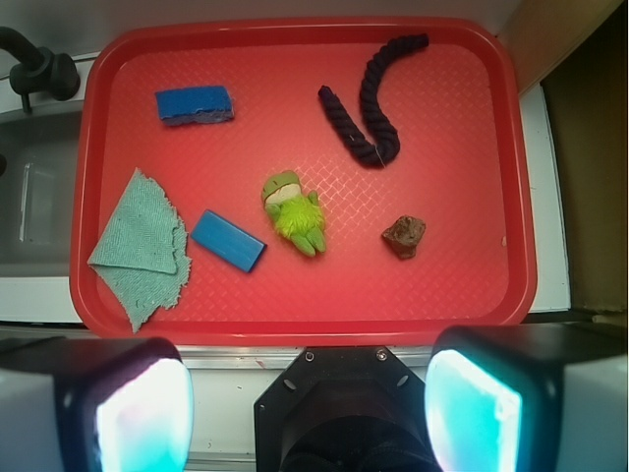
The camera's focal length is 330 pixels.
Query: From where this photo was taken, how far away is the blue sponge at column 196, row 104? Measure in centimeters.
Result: 31.2 cm
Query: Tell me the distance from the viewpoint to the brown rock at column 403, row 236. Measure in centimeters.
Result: 29.8 cm
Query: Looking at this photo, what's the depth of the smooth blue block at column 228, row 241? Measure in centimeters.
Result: 30.7 cm
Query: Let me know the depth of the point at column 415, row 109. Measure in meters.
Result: 0.321 m
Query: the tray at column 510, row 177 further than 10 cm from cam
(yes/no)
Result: yes
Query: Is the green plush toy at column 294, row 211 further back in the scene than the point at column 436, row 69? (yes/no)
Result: no
